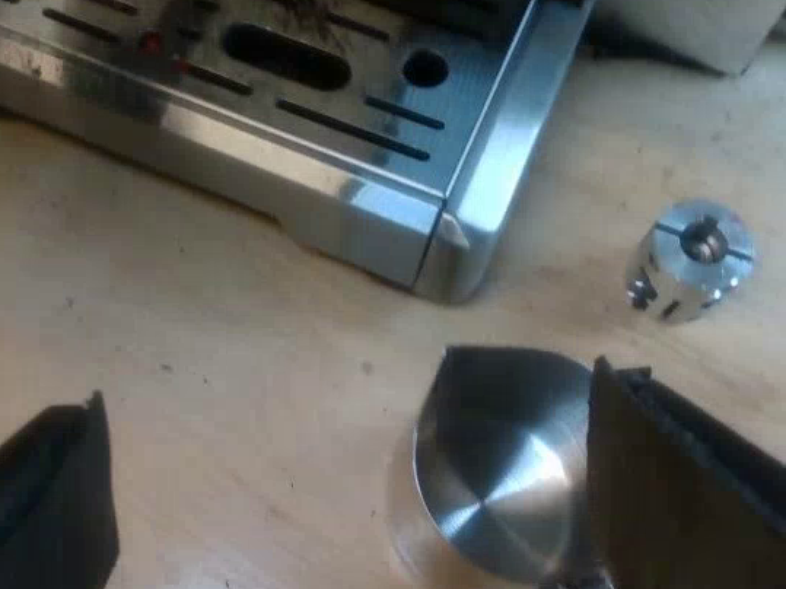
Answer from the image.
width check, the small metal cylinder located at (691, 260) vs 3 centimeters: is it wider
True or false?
true

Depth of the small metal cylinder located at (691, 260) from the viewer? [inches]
14.3 inches

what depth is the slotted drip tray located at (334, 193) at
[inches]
14.0 inches

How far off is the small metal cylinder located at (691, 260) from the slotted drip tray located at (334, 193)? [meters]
0.147 meters

